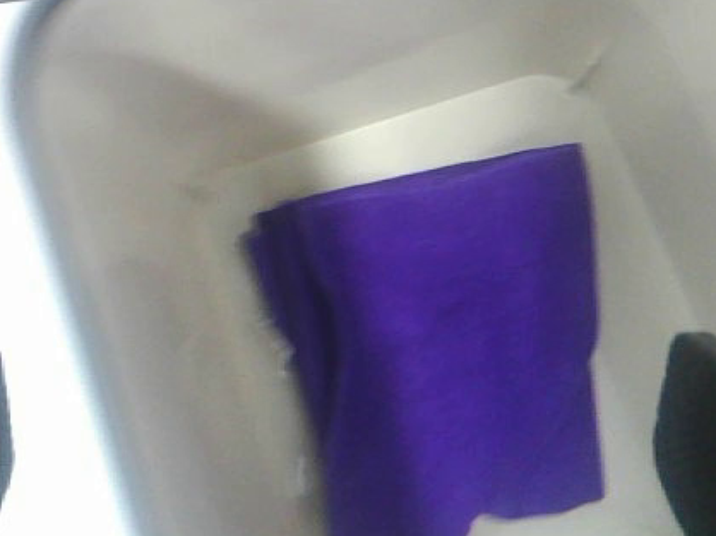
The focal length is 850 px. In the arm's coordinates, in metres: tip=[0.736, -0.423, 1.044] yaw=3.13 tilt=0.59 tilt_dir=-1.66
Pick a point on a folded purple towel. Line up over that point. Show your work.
Folded purple towel: pixel (447, 348)
Where the gripper would land: (278, 386)
Gap right in the picture ≈ 0.076 m
Gap up in the picture ≈ 0.018 m
Picture right, in the arm's axes = (cos(yaw), sin(yaw)) = (cos(3.13), sin(3.13)) = (-1.000, 0.012)
Picture up, in the arm's axes = (-sin(yaw), cos(yaw)) = (-0.012, -1.000)
Move = gap right × picture right + gap up × picture up = 0.076 × (-1.000, 0.012) + 0.018 × (-0.012, -1.000) = (-0.076, -0.017) m
Goal = tip + move = (0.736, -0.423) + (-0.076, -0.017) = (0.660, -0.440) m
Distance to move = √((-0.076)² + (-0.017)²) = 0.078 m
Already lined up (within 0.02 m)? 0.078 ≥ 0.02, so no
